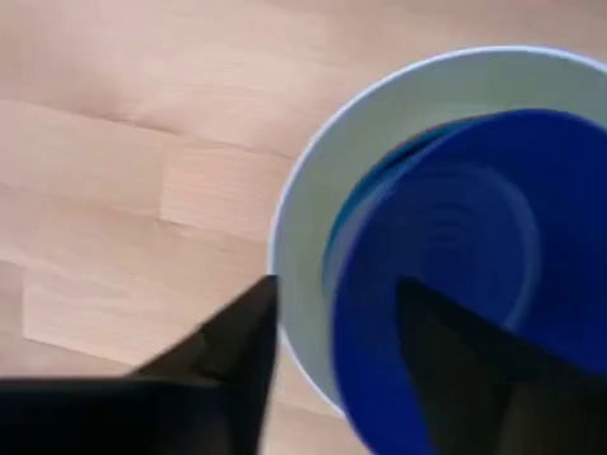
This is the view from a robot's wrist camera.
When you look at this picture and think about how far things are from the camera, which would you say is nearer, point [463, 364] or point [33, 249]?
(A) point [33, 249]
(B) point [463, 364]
B
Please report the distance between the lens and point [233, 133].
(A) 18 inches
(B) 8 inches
B
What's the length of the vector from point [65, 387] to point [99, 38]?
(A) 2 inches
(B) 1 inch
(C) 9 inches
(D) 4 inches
C
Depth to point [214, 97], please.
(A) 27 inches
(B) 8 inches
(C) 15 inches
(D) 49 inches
B
